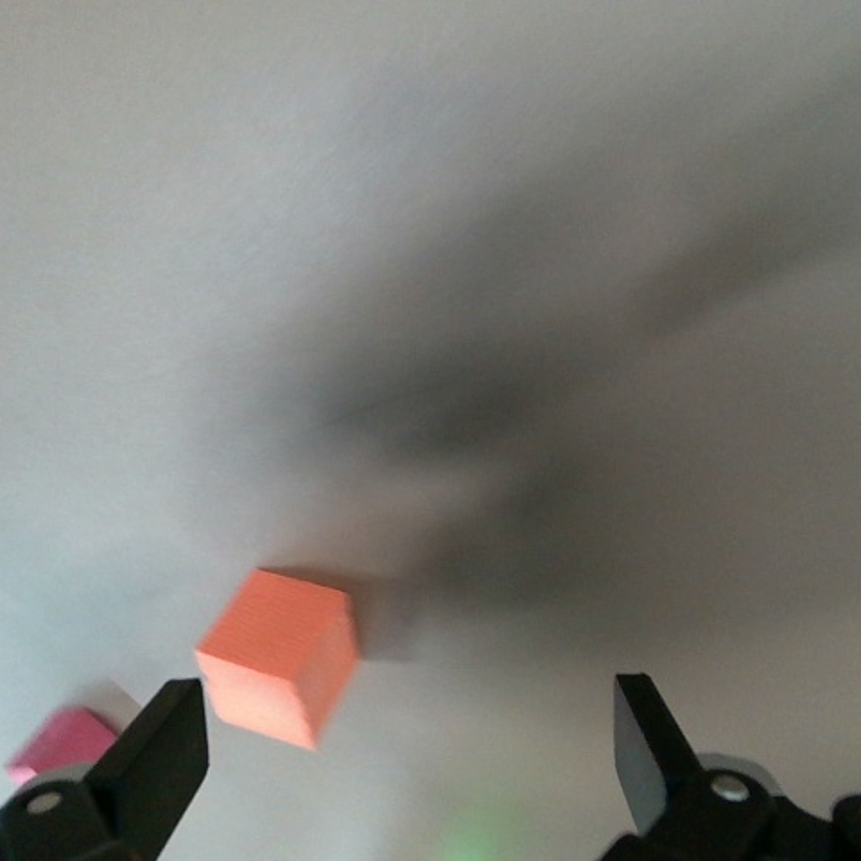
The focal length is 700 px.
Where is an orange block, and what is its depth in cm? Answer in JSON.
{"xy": [278, 655], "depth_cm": 35.8}
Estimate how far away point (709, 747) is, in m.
0.347
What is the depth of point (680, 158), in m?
0.206
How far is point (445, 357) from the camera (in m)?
0.273
